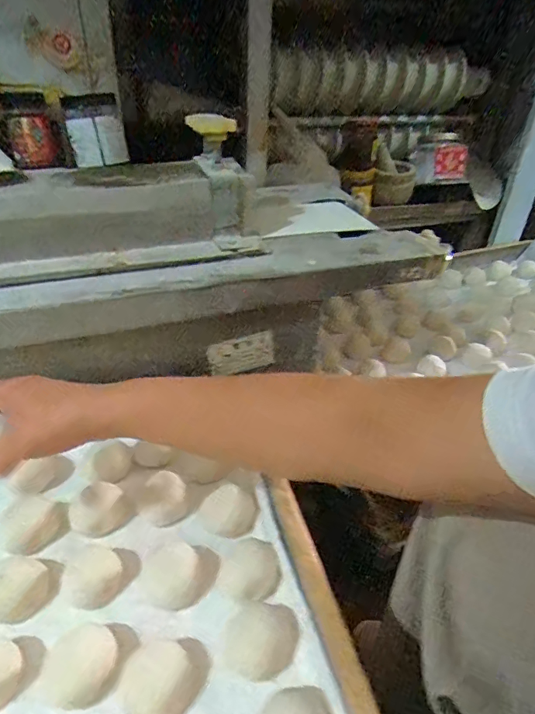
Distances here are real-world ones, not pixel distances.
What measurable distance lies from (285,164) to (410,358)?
0.589 meters

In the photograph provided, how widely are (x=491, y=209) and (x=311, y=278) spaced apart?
0.872 meters

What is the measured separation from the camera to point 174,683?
13.95 inches

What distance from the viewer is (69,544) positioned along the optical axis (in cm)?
47.0

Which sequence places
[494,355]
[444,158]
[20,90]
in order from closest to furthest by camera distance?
[20,90], [494,355], [444,158]

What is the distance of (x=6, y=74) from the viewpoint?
2.382ft

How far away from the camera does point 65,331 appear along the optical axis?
1.784 feet

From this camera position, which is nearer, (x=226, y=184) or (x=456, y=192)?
(x=226, y=184)

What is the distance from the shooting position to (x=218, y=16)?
78.9 centimetres

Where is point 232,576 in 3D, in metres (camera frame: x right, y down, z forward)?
(-0.032, 0.206, 0.427)

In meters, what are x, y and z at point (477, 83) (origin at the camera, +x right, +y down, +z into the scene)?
(0.539, -0.702, 1.167)

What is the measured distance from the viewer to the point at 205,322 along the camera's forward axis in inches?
23.42

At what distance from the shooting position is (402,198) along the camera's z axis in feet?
3.918

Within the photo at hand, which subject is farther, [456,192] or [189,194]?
[456,192]

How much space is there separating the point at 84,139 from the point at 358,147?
62.9 cm

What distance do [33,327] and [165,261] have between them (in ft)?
0.581

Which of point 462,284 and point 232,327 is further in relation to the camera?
point 462,284

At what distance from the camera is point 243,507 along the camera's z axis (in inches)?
19.03

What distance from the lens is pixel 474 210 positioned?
3.831 ft

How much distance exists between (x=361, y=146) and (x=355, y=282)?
607mm

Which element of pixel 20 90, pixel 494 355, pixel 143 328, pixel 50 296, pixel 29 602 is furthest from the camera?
pixel 494 355

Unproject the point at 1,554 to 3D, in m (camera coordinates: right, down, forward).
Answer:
(-0.269, 0.200, 0.459)

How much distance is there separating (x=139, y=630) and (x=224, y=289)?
14.64 inches
